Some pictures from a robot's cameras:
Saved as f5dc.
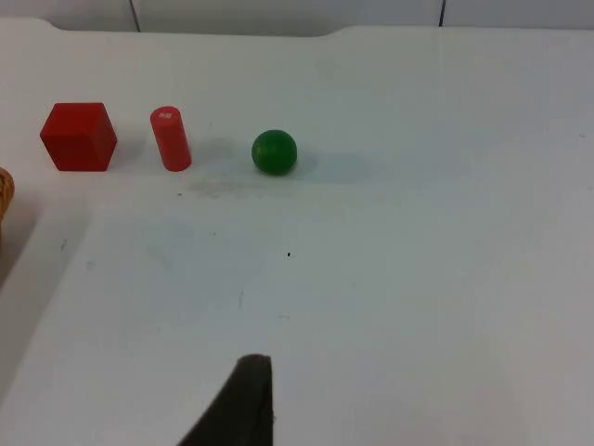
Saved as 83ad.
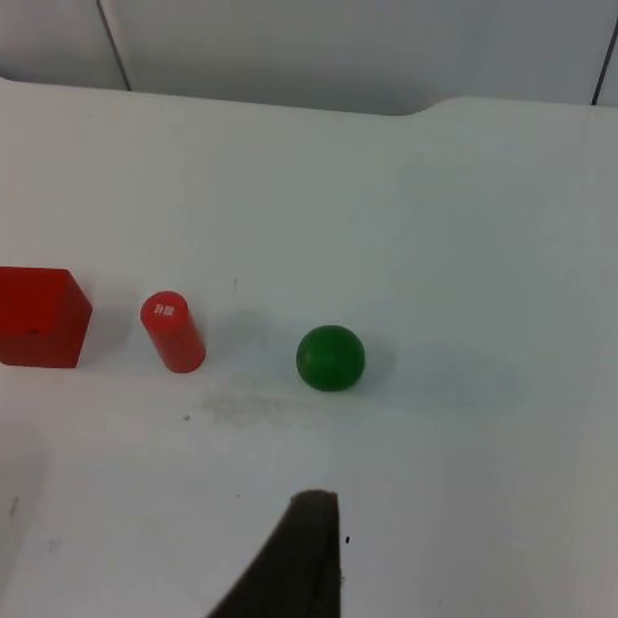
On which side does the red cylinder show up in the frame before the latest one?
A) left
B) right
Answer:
A)
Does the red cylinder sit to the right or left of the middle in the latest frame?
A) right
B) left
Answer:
B)
